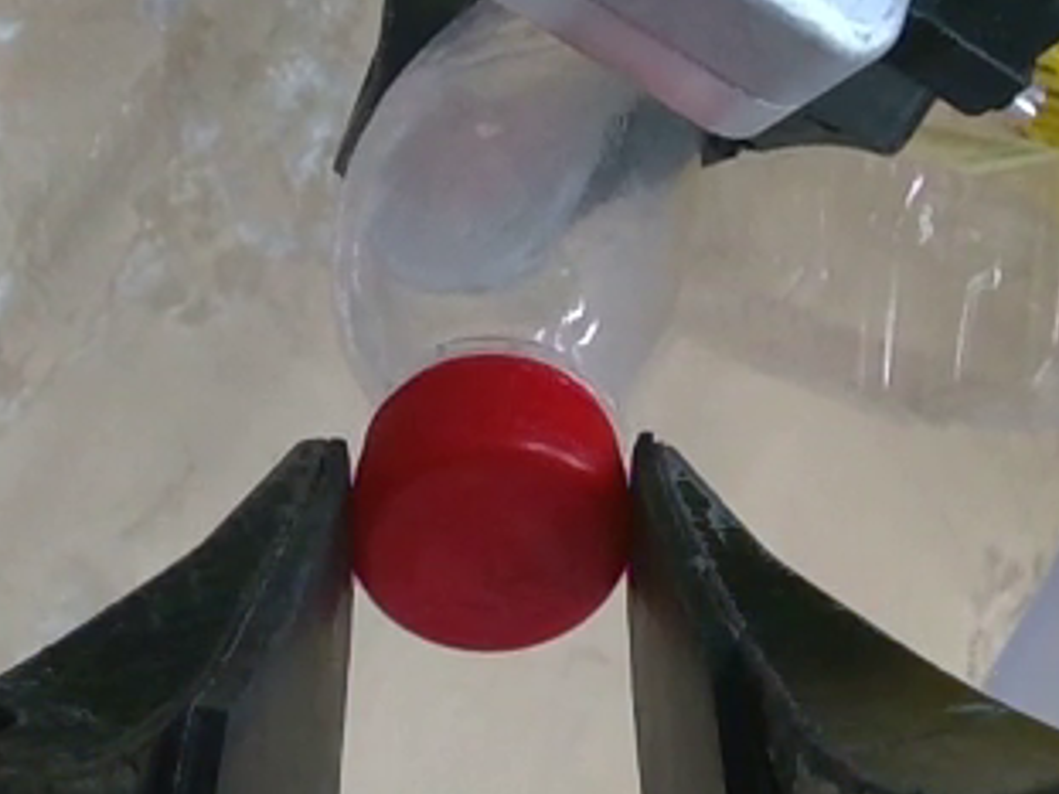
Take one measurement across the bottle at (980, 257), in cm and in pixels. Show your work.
Real span ≈ 7.9 cm
Edge pixels: (970, 424), (988, 145)
Span in pixels = √((988 − 970)² + (424 − 145)²) = 280 px
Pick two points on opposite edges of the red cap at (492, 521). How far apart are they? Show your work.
Real span ≈ 3.2 cm
Edge pixels: (492, 356), (492, 649)
Span in pixels = 649 − 356 = 293 px
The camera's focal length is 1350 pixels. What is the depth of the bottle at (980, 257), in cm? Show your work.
Depth = focal length × real span / span in pixels = 1350 × 7.9 / 280 = 38.1 cm
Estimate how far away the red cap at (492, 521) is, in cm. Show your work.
Depth = focal length × real span / span in pixels = 1350 × 3.2 / 293 = 14.7 cm
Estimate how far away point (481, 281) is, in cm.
19.1
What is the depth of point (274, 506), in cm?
12.2
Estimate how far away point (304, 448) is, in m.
0.14
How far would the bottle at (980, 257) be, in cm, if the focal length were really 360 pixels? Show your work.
Depth = focal length × real span / span in pixels = 360 × 7.9 / 280 = 10.2 cm
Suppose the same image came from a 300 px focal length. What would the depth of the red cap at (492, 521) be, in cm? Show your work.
Depth = focal length × real span / span in pixels = 300 × 3.2 / 293 = 3.3 cm
